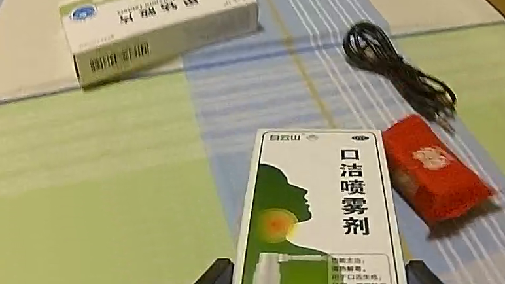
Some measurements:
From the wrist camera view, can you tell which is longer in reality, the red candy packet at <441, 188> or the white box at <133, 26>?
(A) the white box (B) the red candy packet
A

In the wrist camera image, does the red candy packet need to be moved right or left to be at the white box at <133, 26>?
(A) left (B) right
A

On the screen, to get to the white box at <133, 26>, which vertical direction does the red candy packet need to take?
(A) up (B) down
A

